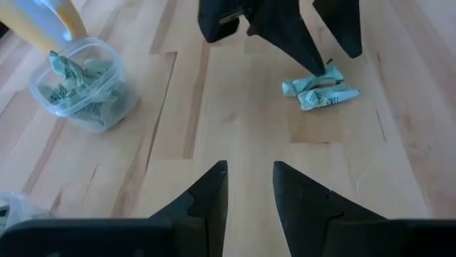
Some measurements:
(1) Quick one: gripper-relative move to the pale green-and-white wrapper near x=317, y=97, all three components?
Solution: Right by 69 millimetres / up by 12 millimetres / forward by 111 millimetres
